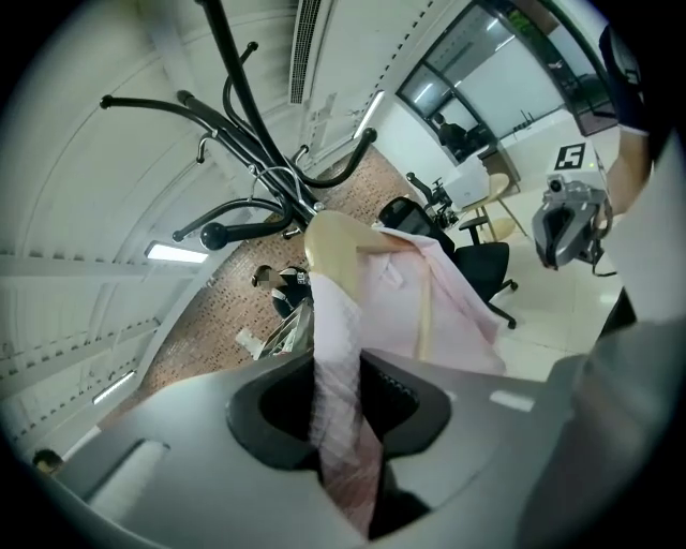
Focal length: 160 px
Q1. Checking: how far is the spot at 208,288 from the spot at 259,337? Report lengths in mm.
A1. 1370 mm

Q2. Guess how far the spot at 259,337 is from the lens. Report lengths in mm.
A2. 2846 mm

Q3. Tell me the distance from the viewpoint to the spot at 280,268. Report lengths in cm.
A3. 299.5 cm

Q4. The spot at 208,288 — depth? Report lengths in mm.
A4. 2604 mm

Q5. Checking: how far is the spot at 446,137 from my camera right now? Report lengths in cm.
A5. 210.7 cm

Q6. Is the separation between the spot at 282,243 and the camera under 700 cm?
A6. yes

